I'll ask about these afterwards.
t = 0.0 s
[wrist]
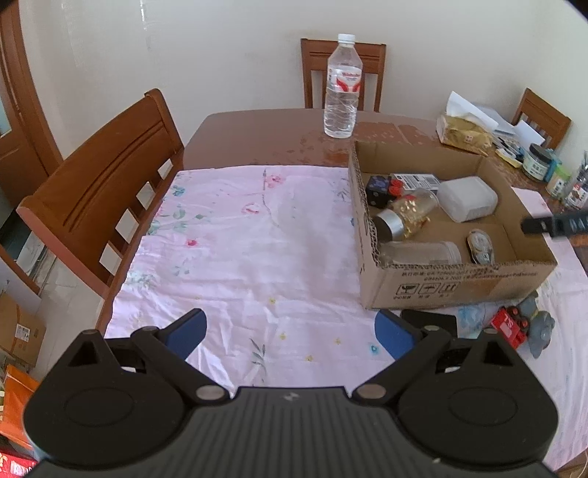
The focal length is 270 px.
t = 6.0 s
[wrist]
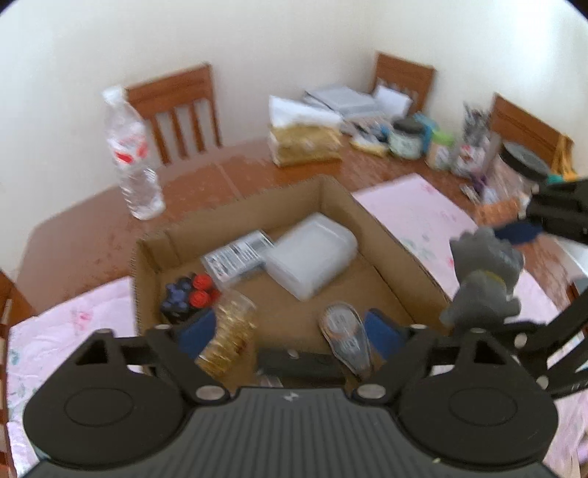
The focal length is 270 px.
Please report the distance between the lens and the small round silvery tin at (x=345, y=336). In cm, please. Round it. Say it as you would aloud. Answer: twenty-four centimetres
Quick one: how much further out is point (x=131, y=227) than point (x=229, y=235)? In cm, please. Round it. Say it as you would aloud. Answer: seven centimetres
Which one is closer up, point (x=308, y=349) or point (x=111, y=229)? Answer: point (x=308, y=349)
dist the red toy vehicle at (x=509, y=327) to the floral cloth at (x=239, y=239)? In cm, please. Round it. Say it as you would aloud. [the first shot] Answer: thirty-four centimetres
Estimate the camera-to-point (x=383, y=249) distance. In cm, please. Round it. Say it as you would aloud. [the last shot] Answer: twenty-eight centimetres
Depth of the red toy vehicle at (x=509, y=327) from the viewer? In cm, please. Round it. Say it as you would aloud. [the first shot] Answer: twenty-two centimetres
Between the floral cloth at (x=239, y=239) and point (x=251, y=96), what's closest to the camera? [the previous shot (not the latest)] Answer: the floral cloth at (x=239, y=239)
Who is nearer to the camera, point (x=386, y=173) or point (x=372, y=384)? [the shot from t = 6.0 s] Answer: point (x=372, y=384)
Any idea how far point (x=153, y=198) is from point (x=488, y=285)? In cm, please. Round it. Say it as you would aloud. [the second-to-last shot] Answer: forty-nine centimetres
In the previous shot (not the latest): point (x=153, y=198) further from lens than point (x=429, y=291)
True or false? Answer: true
